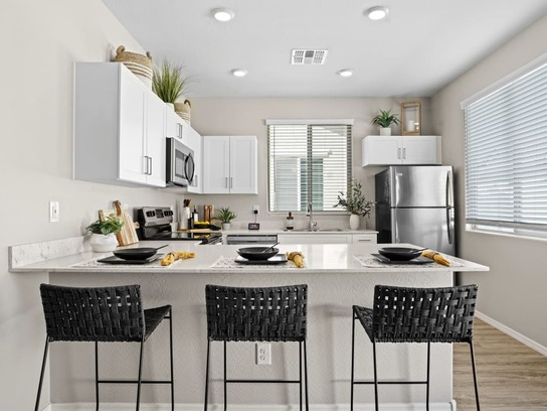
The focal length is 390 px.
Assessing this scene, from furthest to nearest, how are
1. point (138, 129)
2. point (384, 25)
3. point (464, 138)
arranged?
point (464, 138) → point (384, 25) → point (138, 129)

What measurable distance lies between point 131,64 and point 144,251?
1.44m

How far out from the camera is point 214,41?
3.48 metres

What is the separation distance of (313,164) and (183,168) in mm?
2195

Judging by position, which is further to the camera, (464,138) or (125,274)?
(464,138)

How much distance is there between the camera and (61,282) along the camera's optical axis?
2.15m

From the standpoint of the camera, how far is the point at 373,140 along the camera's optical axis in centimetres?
495

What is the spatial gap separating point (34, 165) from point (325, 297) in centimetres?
171

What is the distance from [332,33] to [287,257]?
2142 mm

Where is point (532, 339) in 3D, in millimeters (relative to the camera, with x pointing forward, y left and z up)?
(3182, -2124, -1101)

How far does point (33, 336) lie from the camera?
210 cm

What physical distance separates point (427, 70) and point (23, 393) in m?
4.40

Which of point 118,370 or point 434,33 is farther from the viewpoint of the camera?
point 434,33

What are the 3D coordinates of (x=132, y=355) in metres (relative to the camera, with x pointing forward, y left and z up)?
(2.18, 0.79, -0.83)

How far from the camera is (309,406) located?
84.9 inches

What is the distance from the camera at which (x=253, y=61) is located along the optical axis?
155 inches

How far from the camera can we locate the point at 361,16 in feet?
9.89

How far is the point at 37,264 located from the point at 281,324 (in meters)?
1.29

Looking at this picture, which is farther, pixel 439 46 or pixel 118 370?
pixel 439 46

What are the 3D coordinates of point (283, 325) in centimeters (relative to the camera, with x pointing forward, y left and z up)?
(176, -4, -54)

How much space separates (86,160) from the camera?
244cm

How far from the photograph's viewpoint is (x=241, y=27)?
3214 mm

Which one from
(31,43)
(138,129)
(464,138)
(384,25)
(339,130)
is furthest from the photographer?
(339,130)
